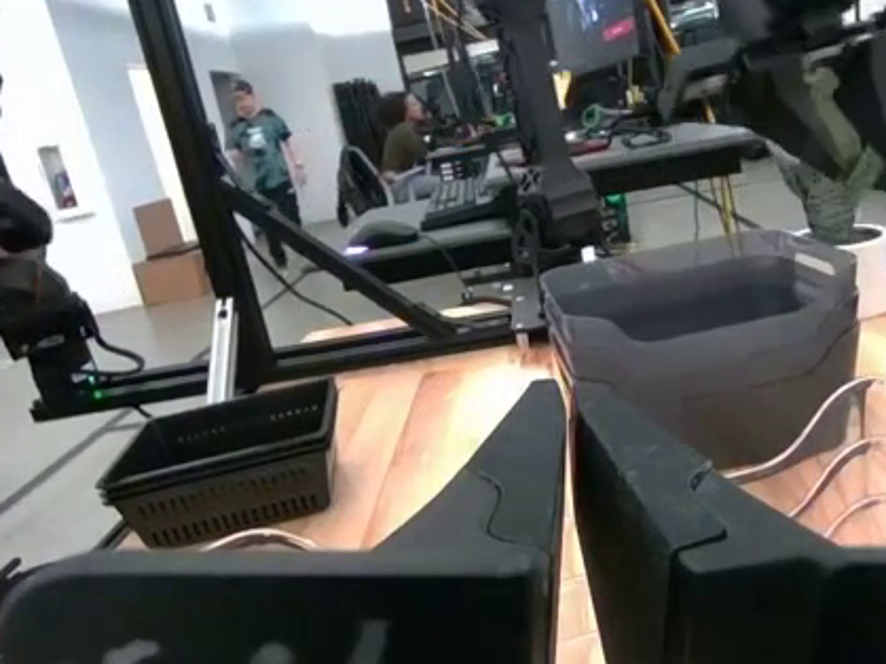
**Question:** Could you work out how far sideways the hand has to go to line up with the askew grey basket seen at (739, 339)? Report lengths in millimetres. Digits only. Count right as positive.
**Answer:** +131

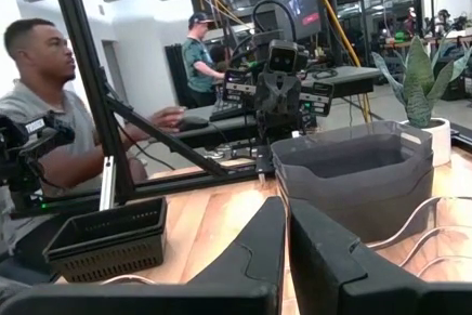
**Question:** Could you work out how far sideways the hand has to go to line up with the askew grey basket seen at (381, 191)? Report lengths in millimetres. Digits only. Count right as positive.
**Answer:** +148

